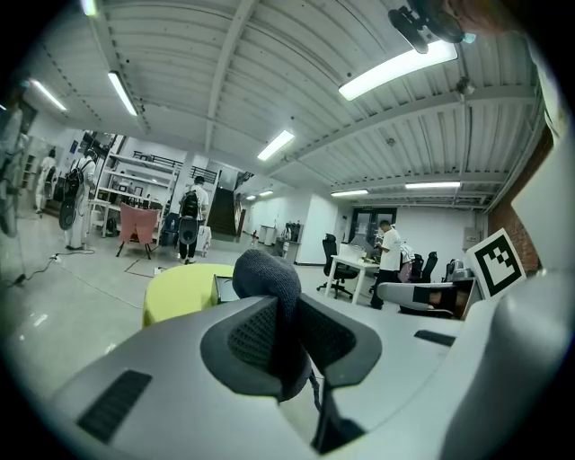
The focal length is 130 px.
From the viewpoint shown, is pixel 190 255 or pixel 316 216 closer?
pixel 190 255

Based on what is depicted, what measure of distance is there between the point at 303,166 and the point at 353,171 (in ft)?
4.562

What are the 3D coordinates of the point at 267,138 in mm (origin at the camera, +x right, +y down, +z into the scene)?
(-413, -2004, 2758)

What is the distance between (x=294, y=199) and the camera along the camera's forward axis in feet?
16.595

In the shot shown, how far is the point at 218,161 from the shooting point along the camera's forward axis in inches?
140.06

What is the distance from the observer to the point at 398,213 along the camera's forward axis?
417.1cm

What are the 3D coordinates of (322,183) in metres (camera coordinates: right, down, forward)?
(1.302, -1.558, 4.658)

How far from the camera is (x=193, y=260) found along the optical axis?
2.401m

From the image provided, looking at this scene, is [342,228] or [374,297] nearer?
[374,297]

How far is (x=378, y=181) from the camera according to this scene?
3328 mm

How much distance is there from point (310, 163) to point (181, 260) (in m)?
3.813

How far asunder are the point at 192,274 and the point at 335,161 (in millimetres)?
3588

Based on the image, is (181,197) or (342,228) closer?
(181,197)

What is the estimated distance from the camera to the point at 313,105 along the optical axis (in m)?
1.672

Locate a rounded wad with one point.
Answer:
(267, 275)

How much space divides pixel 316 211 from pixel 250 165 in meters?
2.662

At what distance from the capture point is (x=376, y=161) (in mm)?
2610

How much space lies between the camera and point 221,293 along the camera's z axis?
0.317 m
